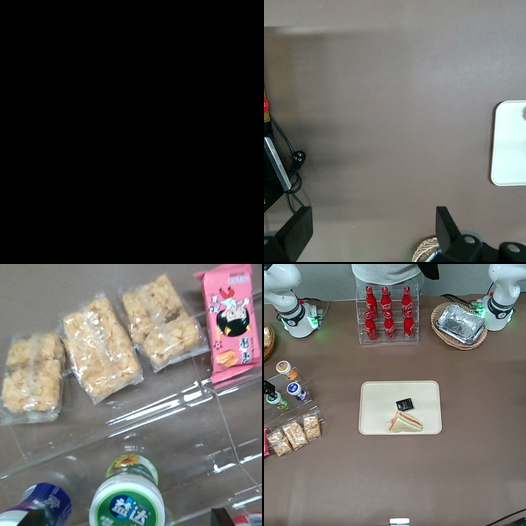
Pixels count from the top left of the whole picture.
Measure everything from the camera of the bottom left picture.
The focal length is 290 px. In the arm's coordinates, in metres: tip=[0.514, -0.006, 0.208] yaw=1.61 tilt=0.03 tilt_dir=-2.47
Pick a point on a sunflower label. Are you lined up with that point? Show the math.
Sunflower label: at (127, 511)
Spot straight below the gripper: (137, 479)
Gap right in the image ~ -0.007 m
Gap up in the image ~ -0.022 m
Image right, in the arm's axes = (cos(yaw), sin(yaw)) = (cos(1.61), sin(1.61)) = (-0.039, 0.999)
Image up, in the arm's axes = (-sin(yaw), cos(yaw)) = (-0.999, -0.039)
Move = gap right * image right + gap up * image up = -0.007 * (-0.039, 0.999) + (-0.022) * (-0.999, -0.039) = (0.022, -0.006) m
New position = tip + move = (0.514, -0.006) + (0.022, -0.006) = (0.536, -0.012) m
Length of the move = sqrt(0.022**2 + (-0.006)**2) = 0.023 m
Lined up (within 0.02 m)? 0.023 >= 0.02, so no
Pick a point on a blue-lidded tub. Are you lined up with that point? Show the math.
Blue-lidded tub: at (45, 499)
Spot straight below the gripper: (137, 479)
Gap right in the image ~ -0.086 m
Gap up in the image ~ -0.033 m
Image right, in the arm's axes = (cos(yaw), sin(yaw)) = (cos(1.61), sin(1.61)) = (-0.039, 0.999)
Image up, in the arm's axes = (-sin(yaw), cos(yaw)) = (-0.999, -0.039)
Move = gap right * image right + gap up * image up = -0.086 * (-0.039, 0.999) + (-0.033) * (-0.999, -0.039) = (0.036, -0.085) m
New position = tip + move = (0.514, -0.006) + (0.036, -0.085) = (0.550, -0.091) m
Length of the move = sqrt(0.036**2 + (-0.085)**2) = 0.092 m
Lined up (within 0.02 m)? 0.092 >= 0.02, so no
